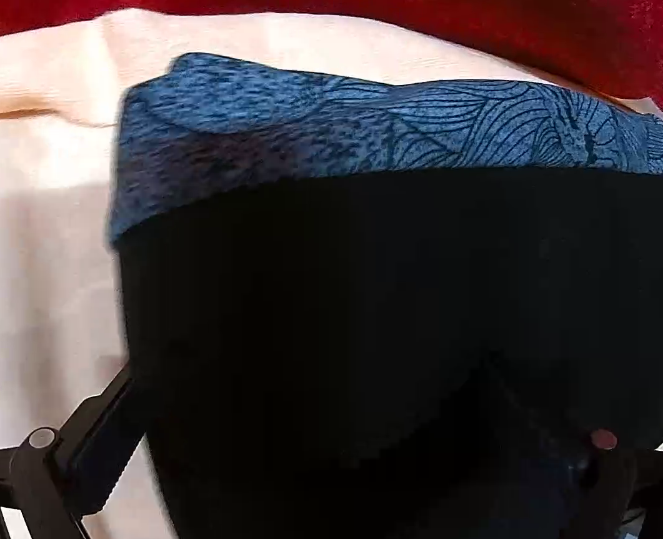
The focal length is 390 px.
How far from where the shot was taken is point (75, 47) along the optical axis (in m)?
0.104

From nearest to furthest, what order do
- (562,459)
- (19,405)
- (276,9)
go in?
1. (562,459)
2. (19,405)
3. (276,9)

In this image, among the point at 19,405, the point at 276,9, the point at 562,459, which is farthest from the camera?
the point at 276,9

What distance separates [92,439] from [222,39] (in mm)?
138

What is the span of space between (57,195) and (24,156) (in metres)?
0.023

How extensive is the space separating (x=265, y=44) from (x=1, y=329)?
5.98 inches

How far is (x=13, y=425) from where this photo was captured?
0.102 m

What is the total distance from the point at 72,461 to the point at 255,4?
0.538ft

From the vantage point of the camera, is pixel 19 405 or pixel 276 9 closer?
pixel 19 405

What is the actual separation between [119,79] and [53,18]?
0.043m

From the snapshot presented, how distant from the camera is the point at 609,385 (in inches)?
4.83

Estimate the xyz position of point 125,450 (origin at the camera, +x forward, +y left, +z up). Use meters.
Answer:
(0.077, 0.049, -0.045)

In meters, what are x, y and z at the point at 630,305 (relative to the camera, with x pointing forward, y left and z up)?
(0.129, -0.129, -0.018)

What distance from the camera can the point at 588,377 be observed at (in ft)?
0.400

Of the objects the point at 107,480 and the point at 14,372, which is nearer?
the point at 107,480

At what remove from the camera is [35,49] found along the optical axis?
0.095 metres

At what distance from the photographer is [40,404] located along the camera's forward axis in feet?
0.365

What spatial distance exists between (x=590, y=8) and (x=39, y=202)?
25.4cm

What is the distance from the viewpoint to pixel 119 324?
13.0 centimetres

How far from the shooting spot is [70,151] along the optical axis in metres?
0.121

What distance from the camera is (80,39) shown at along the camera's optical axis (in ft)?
0.342

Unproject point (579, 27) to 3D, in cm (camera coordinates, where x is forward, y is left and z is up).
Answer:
(13.8, -12.8, 12.0)

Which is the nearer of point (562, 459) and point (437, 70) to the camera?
point (562, 459)
